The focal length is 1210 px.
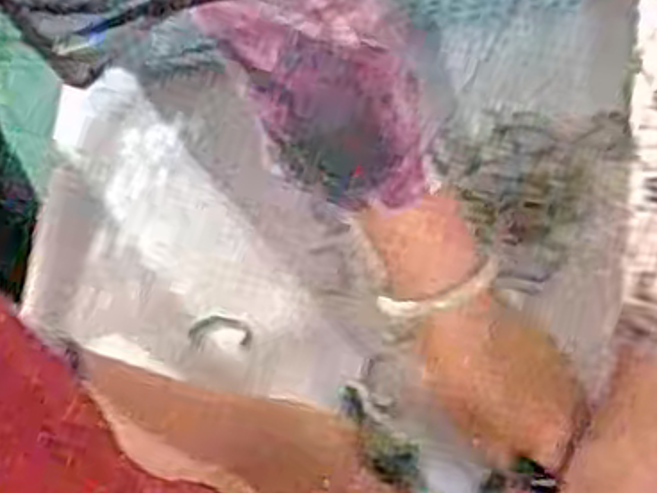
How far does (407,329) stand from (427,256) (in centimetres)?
13.6

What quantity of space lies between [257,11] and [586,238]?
0.275 m

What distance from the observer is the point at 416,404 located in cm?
68.4

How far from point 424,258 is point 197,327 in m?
0.192

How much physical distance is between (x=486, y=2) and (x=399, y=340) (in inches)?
8.67

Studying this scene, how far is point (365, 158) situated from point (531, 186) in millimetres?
215

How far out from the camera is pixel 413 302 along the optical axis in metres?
0.581

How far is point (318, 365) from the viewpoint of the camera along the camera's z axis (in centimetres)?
69.9

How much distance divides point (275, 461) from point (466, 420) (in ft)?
0.318

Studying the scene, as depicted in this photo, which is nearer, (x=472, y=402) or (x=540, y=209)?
(x=472, y=402)

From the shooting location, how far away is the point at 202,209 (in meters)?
0.746

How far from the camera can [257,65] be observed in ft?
1.763

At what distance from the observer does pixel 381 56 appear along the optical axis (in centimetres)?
52.9

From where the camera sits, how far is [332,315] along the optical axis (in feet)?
2.321

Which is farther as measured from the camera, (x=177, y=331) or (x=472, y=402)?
(x=177, y=331)

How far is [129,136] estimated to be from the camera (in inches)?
29.96

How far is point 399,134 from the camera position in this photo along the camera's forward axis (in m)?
0.539

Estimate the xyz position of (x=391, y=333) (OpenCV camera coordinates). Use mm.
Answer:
(36, 49, 697)

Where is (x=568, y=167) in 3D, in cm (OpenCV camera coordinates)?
(14.6, -4.8, 73.2)

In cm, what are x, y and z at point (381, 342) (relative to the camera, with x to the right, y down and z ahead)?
(3.0, 5.4, 69.7)
